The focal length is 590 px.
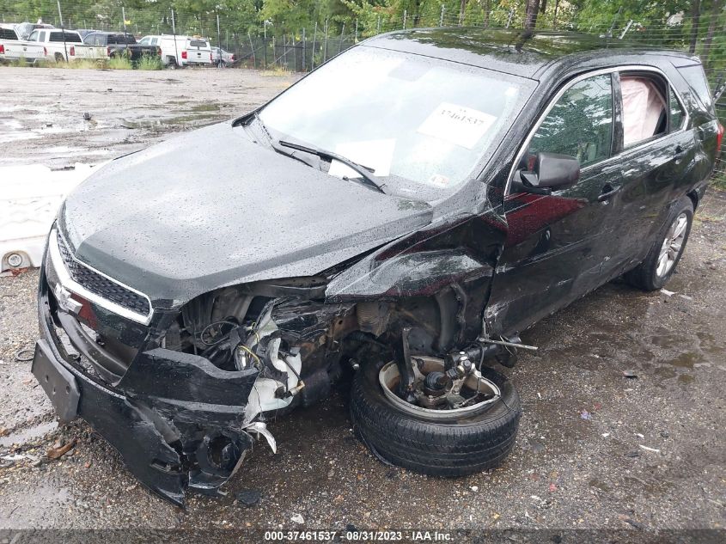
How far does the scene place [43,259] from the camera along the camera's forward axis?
9.61 ft

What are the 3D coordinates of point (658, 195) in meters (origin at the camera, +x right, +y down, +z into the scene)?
(2.16, -0.56, 4.32)

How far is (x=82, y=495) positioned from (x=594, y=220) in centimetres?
313

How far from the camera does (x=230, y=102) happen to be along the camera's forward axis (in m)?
14.9

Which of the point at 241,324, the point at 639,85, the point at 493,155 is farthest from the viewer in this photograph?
the point at 639,85

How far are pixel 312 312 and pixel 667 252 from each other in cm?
398

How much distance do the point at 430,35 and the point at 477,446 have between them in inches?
106

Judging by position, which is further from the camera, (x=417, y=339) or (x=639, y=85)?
(x=639, y=85)

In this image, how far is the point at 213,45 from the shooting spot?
113 feet

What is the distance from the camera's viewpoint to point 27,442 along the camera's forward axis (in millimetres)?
2893

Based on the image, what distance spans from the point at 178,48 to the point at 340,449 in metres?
31.8

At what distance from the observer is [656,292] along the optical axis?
17.6 ft

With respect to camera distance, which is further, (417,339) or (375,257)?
(417,339)

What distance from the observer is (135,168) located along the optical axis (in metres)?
3.20

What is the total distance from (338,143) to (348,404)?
1.48 metres

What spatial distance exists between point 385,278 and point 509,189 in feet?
2.98

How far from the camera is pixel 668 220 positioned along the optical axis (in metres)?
4.82

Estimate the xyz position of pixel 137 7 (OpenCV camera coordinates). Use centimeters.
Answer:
(-1569, -1844, 4116)

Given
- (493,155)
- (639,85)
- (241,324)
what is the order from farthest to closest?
(639,85) > (493,155) > (241,324)

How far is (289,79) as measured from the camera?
83.3 feet

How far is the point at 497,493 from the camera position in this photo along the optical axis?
2879mm

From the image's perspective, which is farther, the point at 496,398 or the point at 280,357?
the point at 496,398

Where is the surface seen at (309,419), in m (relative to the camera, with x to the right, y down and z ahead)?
(-0.29, 0.82, 3.27)
